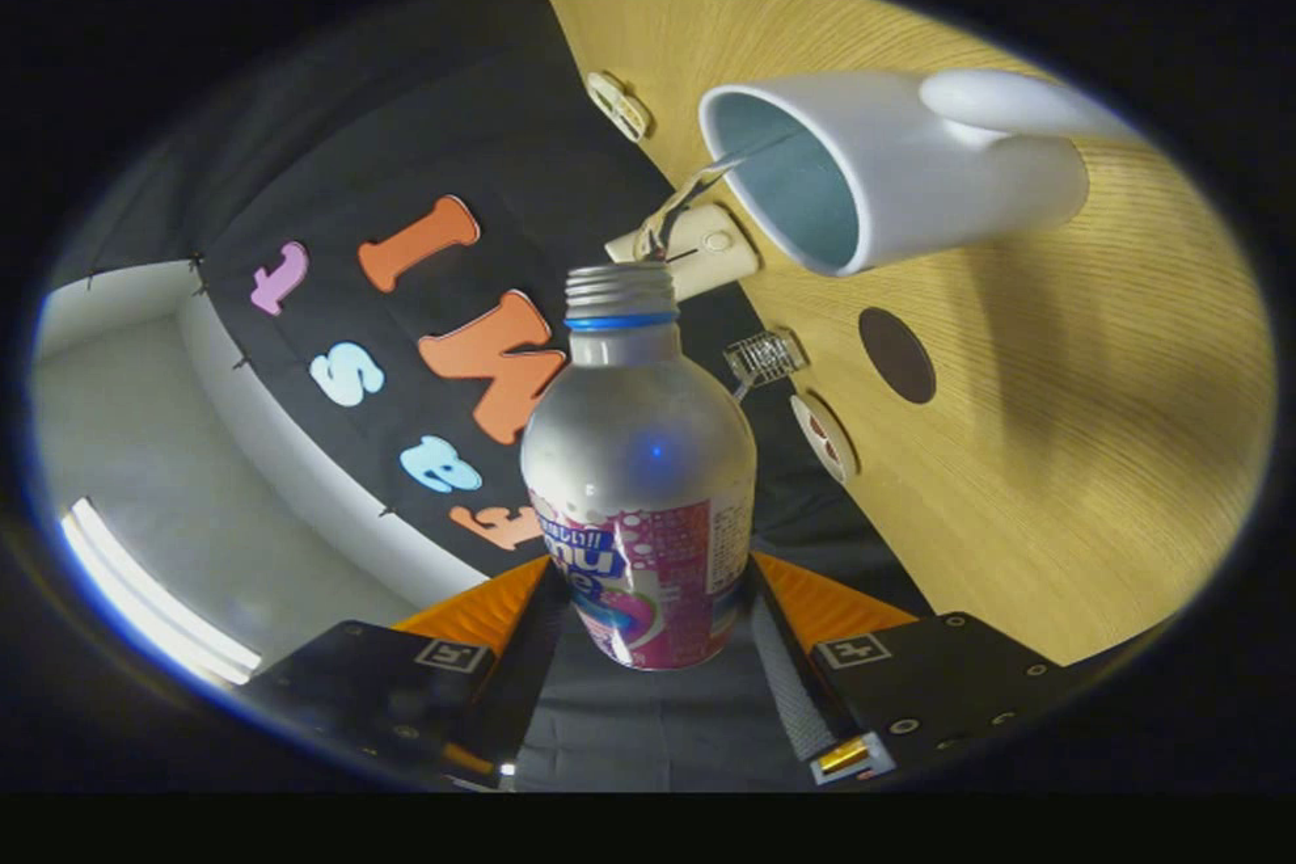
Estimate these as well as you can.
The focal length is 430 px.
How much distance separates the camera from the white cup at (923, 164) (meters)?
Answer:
I'd say 0.061m.
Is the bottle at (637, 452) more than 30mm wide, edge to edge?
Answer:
yes
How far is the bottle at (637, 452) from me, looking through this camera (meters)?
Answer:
Estimated at 0.097m.
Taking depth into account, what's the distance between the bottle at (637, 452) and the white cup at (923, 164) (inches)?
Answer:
Looks like 3.9in.
